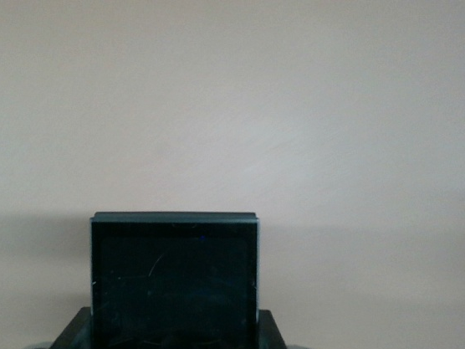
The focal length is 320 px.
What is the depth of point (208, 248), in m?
0.136
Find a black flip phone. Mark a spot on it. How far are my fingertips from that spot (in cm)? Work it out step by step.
Where the fingertips would meet: pixel (178, 320), depth ≈ 16.4 cm
Black flip phone: pixel (176, 309), depth ≈ 13.7 cm
Forward = object depth - fingertip depth = 13.7 - 16.4 = -2.7 cm
Right of the fingertips ≈ 0.1 cm
Down from the fingertips ≈ -1.4 cm
Straight-line distance = √(forward² + right² + down²) = √((-2.7)² + 0.1² + (-1.4)²) = 3.0 cm
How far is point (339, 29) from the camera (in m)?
0.233
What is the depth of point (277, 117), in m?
0.234
